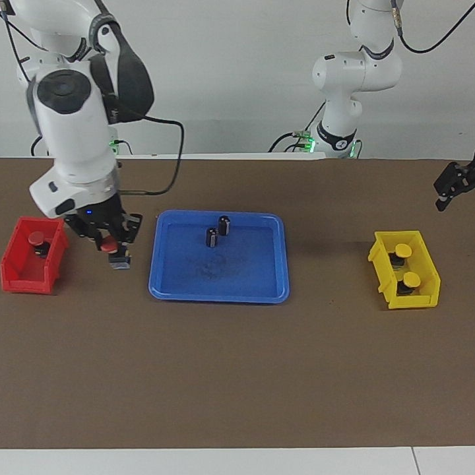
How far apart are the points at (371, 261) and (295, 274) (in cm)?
19.7
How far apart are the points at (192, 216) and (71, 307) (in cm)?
38.2
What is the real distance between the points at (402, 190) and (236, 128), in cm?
95.9
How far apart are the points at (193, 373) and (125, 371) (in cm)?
14.6
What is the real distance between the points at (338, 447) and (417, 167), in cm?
86.7
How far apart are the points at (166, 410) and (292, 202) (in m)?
0.643
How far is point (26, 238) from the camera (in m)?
0.997
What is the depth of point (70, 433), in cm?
79.3
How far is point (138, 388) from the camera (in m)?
0.847
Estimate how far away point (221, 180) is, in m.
1.198
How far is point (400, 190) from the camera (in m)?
1.180
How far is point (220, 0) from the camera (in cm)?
146.6
